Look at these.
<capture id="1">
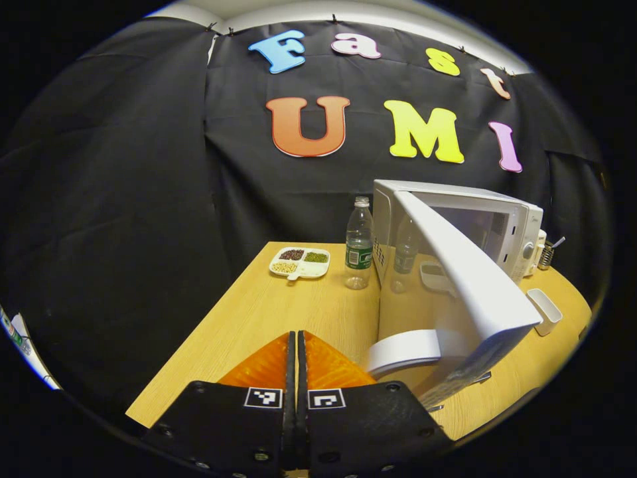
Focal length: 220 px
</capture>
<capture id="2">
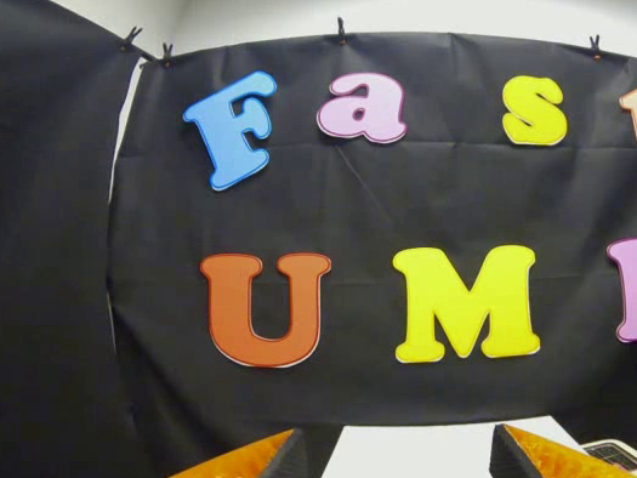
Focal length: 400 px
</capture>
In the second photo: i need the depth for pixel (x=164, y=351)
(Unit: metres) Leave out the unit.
0.824
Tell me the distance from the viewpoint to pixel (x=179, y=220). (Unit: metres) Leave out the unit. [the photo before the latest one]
0.573
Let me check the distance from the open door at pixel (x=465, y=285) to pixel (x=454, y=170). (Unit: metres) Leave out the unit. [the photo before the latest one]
0.826
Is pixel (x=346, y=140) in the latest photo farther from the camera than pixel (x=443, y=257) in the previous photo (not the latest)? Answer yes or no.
Yes
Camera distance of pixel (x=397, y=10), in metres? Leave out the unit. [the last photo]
0.976
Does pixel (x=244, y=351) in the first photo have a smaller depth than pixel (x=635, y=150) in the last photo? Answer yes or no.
Yes
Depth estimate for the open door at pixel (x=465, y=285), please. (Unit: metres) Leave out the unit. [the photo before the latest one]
0.088
